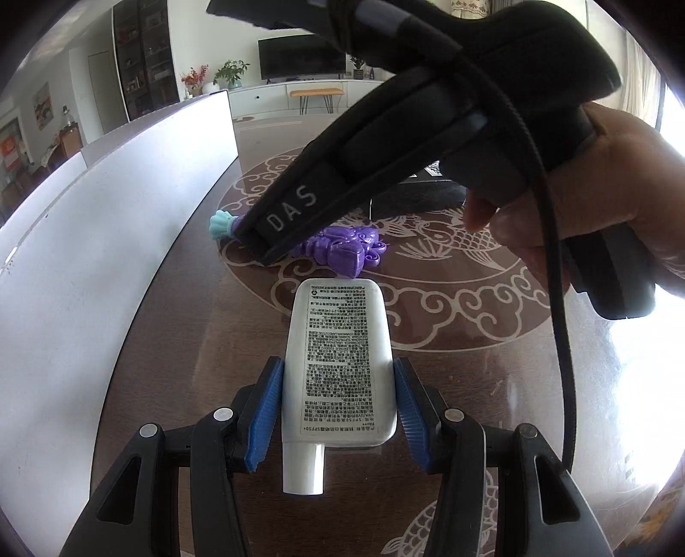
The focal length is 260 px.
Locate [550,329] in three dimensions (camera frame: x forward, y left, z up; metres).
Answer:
(0.137, -0.148, -0.021)

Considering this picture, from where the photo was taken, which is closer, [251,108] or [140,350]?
[140,350]

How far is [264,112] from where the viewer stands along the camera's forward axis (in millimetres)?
2106

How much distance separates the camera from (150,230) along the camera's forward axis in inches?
6.10

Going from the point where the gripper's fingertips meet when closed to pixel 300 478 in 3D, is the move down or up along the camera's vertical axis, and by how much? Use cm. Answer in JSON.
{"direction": "down", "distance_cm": 3.3}

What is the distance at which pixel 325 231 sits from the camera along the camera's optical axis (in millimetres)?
149

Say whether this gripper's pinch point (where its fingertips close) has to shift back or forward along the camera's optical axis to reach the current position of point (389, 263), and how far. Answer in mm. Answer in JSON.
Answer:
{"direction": "forward", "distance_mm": 41}

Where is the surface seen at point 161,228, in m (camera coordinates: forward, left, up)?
(0.169, 0.136, 0.054)

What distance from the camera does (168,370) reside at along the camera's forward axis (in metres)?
0.123

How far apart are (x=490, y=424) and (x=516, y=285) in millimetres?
106

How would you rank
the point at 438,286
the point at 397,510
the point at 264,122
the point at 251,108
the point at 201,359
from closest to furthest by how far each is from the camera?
the point at 397,510 → the point at 201,359 → the point at 438,286 → the point at 264,122 → the point at 251,108

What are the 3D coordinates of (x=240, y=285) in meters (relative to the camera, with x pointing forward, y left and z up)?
(0.161, 0.061, 0.008)

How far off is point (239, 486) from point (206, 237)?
0.592 ft

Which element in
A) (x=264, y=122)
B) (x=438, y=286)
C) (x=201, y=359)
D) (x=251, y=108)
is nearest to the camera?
(x=201, y=359)

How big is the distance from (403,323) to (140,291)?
0.177m

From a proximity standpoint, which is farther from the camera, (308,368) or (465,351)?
(465,351)

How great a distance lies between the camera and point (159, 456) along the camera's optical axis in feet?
0.172

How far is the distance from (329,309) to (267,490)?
0.090 metres

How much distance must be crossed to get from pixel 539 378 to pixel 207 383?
0.613 ft

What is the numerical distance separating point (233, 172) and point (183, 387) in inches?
9.87

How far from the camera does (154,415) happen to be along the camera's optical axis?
10.6cm

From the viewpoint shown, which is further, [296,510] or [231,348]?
[231,348]

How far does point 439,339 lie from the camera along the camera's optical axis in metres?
0.136

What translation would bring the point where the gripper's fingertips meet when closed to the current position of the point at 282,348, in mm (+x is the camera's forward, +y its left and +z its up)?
(3, 27, 8)

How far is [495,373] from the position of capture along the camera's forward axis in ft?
0.399

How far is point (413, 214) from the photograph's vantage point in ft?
0.679

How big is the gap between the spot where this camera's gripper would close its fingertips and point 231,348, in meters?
0.057
